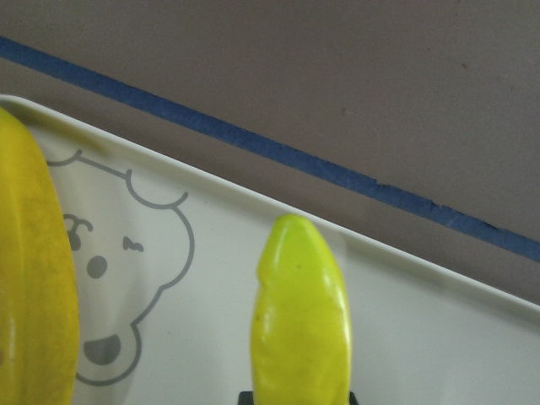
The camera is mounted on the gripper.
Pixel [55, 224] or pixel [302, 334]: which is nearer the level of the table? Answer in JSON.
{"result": "pixel [55, 224]"}
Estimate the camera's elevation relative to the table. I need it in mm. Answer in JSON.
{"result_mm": 194}
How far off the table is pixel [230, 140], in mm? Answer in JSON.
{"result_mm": 0}
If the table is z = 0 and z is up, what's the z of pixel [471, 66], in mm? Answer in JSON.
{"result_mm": 0}
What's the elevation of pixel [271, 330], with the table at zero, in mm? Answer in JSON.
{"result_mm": 60}
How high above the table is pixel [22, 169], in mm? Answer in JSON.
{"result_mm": 30}
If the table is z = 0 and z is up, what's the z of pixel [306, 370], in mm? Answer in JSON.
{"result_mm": 65}
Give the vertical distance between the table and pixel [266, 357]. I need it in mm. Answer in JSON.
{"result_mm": 60}
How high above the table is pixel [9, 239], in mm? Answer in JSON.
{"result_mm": 38}
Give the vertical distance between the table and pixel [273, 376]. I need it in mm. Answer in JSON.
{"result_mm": 61}
